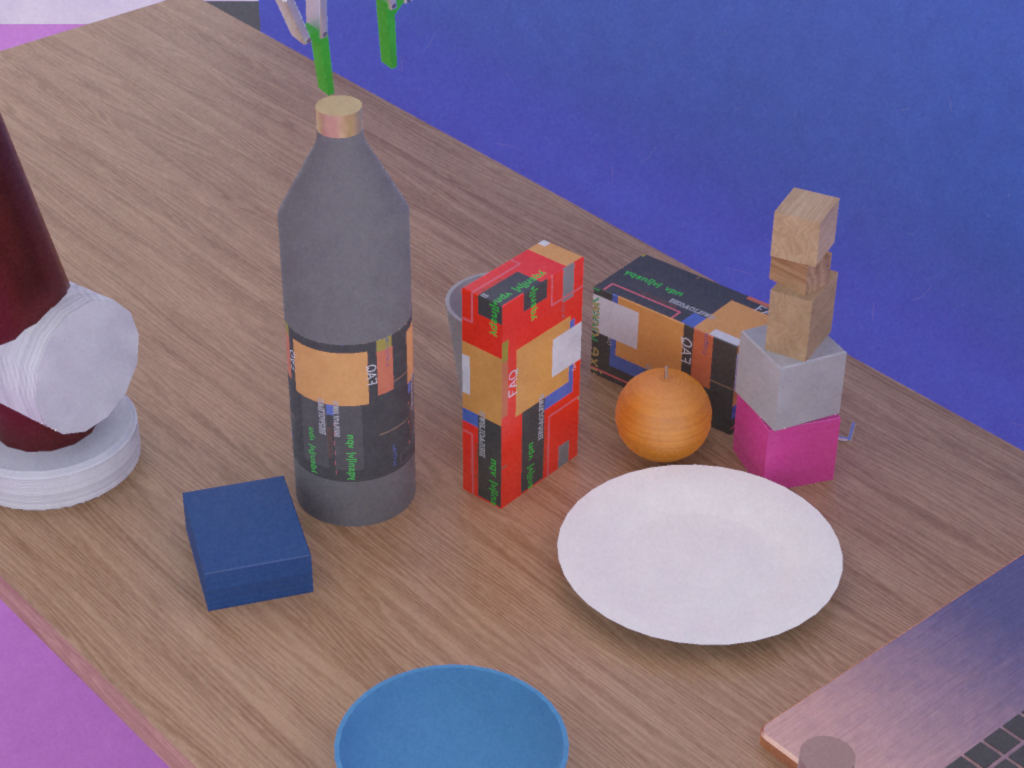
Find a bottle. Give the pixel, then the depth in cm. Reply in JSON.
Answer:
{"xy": [348, 326], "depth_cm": 132.5}

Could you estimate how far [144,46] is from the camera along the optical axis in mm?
2086

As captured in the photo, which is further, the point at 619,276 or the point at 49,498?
the point at 619,276

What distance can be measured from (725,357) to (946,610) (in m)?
0.264

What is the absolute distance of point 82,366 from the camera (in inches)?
54.87

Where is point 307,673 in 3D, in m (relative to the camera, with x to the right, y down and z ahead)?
(-0.133, 0.189, 1.293)

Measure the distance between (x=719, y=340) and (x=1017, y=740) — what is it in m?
0.389

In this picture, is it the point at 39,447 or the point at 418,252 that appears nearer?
the point at 39,447

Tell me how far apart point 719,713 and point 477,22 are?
93.5cm

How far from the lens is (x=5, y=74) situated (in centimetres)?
202.7

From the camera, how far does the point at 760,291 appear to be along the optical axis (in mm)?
1813

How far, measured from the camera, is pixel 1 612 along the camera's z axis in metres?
2.318

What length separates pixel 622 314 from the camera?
5.030 feet

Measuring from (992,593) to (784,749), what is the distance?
217 millimetres

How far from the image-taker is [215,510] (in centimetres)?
138.0

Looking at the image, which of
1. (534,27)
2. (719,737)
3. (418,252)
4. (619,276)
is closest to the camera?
(719,737)

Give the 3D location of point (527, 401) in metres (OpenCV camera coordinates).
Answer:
(0.011, 0.012, 1.410)

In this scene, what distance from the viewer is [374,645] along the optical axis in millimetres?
1316
